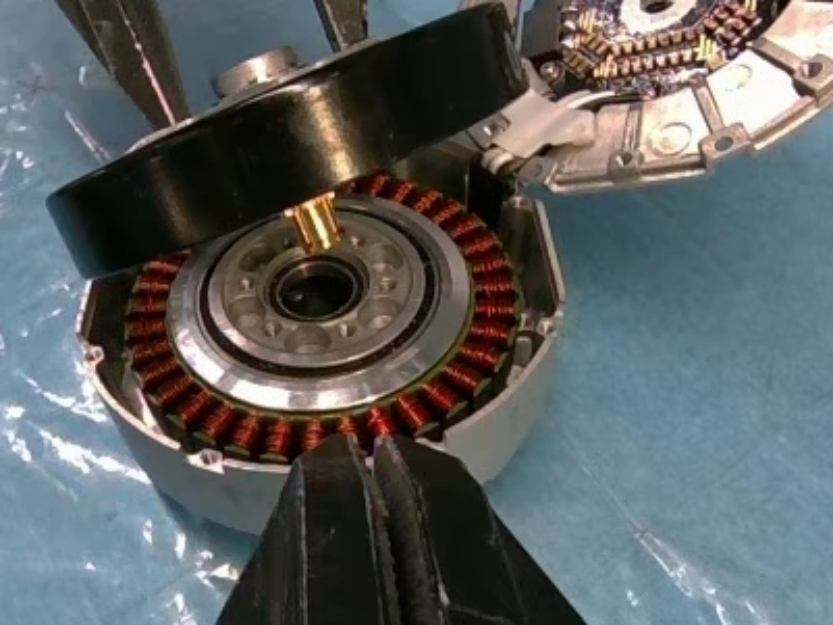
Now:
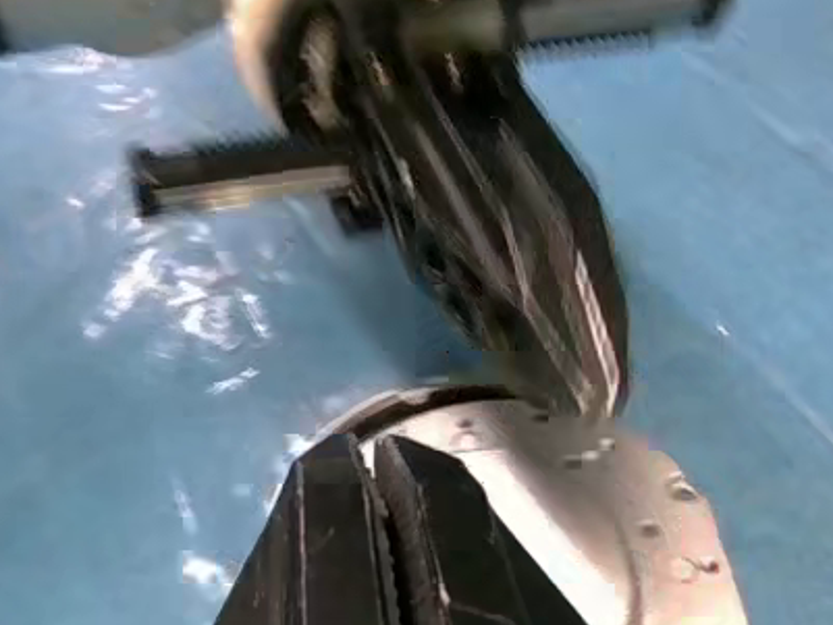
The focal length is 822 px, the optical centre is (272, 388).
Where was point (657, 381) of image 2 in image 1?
hidden
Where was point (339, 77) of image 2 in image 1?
out of view
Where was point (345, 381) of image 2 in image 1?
hidden
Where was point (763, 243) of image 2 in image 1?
hidden
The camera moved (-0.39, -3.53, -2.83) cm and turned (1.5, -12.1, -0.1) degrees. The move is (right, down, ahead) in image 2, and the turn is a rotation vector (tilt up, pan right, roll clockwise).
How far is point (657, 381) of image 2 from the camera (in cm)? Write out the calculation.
Same point in image 1: hidden, so can't triangulate
Depth ~ 23.3 cm
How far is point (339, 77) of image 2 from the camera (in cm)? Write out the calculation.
Same point in image 1: out of view, so can't triangulate
Depth ~ 16.1 cm
